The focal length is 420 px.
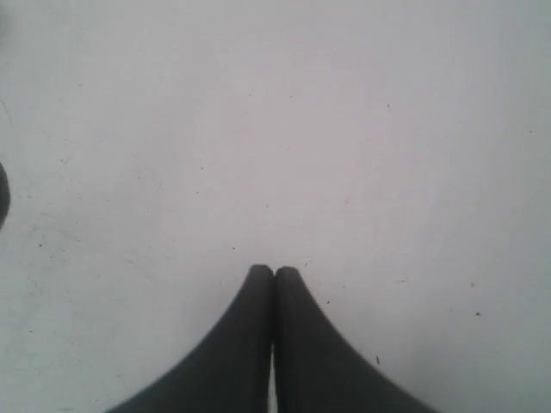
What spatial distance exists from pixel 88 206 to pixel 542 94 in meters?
0.344

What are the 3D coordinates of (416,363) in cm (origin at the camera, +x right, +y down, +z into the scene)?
(9.2, 11.4, 27.8)

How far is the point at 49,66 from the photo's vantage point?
0.987 ft

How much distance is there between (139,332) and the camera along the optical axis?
267 millimetres

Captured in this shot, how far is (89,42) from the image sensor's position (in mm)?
307

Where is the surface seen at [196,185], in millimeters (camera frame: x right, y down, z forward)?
(-53, -2, 291)

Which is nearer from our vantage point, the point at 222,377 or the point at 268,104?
the point at 222,377

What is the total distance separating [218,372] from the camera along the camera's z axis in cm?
6.8

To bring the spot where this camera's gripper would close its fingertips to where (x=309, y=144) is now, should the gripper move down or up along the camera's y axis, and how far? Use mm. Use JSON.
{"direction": "up", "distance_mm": 64}

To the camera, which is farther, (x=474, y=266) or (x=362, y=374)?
(x=474, y=266)

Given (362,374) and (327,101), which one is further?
(327,101)

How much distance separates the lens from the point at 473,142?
31.6cm

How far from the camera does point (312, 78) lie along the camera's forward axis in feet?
1.038

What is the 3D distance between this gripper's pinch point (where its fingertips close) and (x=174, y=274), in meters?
0.171

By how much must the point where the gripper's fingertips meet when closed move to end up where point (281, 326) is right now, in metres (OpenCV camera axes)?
(0.002, -0.002, -0.029)

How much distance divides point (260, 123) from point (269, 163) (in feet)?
0.099

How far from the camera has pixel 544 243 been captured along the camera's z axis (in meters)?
0.304

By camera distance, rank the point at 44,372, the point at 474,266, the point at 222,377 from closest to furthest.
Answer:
the point at 222,377
the point at 44,372
the point at 474,266

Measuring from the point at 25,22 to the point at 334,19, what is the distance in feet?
0.741

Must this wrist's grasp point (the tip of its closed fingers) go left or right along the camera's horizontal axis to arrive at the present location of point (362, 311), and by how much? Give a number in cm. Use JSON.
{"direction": "right", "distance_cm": 5.9}

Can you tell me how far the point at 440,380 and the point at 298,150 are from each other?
17.9cm

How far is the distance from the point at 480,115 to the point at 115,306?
0.291 metres

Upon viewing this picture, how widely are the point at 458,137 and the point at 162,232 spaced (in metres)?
0.224

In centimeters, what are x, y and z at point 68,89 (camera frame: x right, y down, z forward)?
(-14.4, -7.0, 29.9)

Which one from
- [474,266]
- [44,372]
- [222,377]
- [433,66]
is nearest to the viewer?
[222,377]

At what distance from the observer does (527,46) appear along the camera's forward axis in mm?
339

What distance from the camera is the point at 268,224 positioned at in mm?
290
